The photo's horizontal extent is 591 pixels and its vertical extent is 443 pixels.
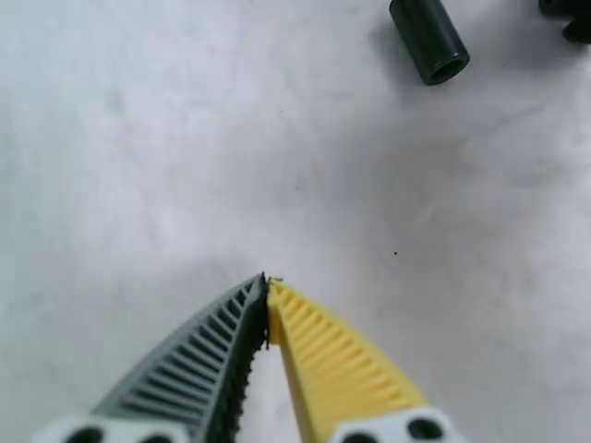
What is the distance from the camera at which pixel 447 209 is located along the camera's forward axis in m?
0.15

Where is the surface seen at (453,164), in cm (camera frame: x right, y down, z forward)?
(6.0, -2.1, 15.9)

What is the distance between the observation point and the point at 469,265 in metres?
0.15

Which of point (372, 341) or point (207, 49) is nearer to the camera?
point (372, 341)

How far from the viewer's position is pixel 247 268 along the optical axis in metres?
0.15

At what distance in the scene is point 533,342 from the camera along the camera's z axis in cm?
14.4

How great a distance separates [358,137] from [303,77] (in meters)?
0.03

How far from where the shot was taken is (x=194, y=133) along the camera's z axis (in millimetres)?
163

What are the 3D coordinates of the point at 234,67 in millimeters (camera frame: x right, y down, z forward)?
(-26, -62, 170)

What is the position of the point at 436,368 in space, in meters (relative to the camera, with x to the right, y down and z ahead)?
(0.047, 0.050, 0.142)

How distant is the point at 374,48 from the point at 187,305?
0.410ft

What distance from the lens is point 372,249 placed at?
5.98 inches

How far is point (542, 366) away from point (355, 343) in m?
0.09

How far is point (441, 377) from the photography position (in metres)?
0.14

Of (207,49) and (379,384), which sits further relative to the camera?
(207,49)

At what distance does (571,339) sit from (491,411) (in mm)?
38

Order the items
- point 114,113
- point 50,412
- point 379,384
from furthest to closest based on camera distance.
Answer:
point 114,113, point 50,412, point 379,384

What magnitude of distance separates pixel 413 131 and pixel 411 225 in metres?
0.04

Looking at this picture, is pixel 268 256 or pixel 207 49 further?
pixel 207 49

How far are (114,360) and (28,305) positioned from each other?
0.123 ft

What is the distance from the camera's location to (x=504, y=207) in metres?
0.15

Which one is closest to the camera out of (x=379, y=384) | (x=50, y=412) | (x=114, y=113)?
(x=379, y=384)

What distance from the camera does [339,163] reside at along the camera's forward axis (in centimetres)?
16.0
